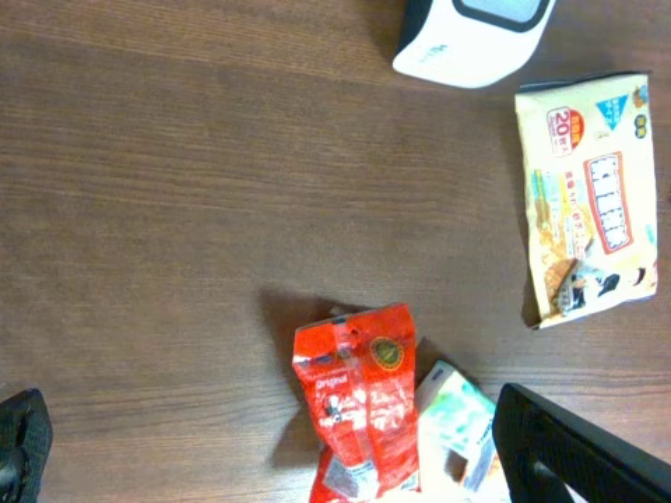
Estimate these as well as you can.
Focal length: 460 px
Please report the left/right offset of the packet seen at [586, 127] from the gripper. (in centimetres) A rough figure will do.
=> Right 27 cm.
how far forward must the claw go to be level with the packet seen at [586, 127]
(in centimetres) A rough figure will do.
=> Around 33 cm.
